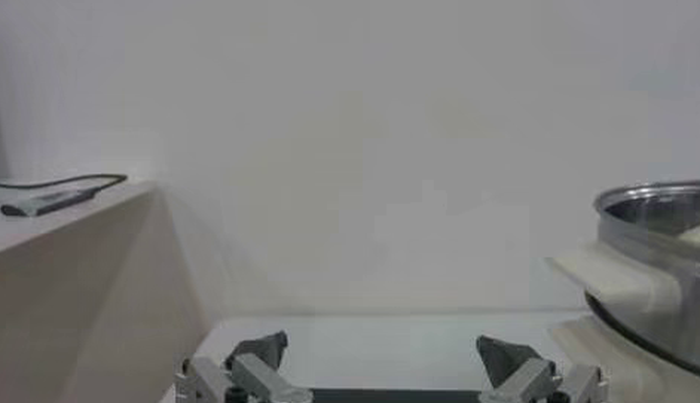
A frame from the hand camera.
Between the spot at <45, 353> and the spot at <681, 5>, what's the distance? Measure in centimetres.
100.9
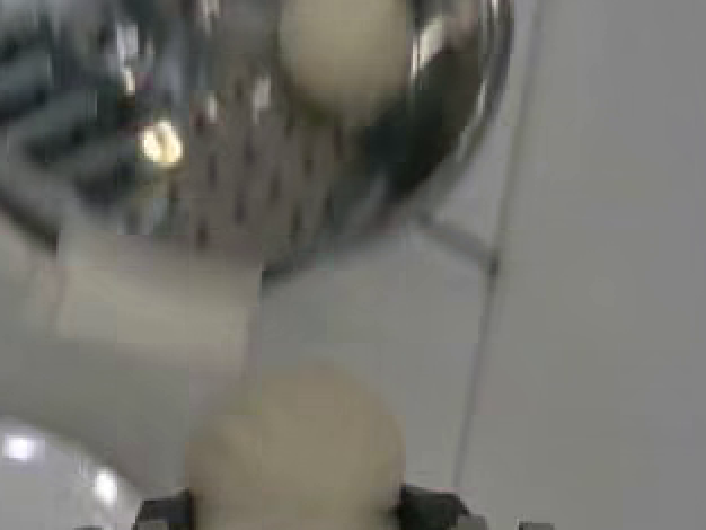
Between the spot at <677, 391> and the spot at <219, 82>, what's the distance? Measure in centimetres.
33.6
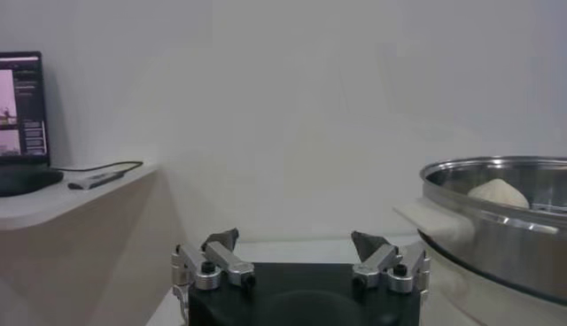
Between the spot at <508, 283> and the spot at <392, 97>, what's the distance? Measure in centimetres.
46.4
